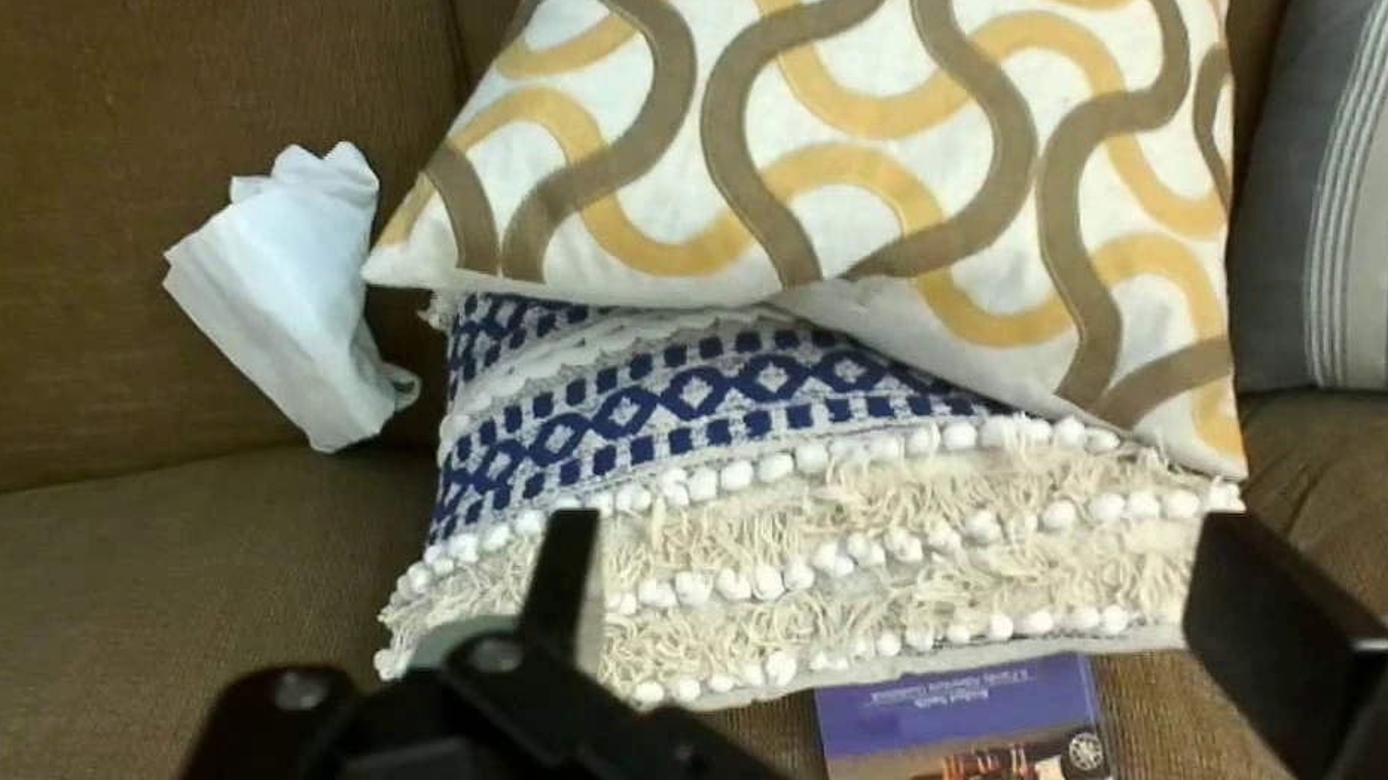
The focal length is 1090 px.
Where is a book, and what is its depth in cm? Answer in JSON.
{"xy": [994, 727], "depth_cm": 61.3}
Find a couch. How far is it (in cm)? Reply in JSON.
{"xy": [48, 536], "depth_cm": 87.4}
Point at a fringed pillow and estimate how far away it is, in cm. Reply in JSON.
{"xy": [868, 529], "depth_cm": 53.7}
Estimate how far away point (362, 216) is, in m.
0.834
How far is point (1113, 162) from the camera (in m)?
0.531
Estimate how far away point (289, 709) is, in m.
0.103
